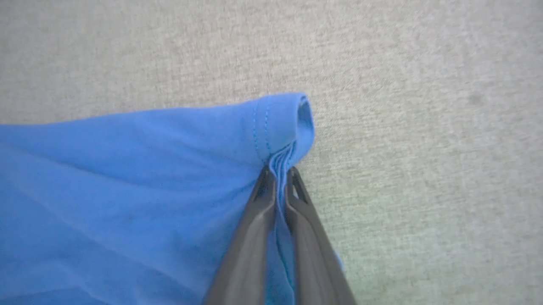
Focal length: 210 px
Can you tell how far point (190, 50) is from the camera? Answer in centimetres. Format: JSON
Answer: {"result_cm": 11.3}
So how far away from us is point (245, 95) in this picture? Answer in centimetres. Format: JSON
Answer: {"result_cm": 10.5}
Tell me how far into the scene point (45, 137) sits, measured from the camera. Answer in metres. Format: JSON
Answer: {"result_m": 0.110}
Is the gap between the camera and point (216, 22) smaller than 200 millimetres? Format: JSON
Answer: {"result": true}
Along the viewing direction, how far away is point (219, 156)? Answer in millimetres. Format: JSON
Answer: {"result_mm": 101}
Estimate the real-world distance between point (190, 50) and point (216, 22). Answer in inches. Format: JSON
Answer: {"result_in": 0.8}
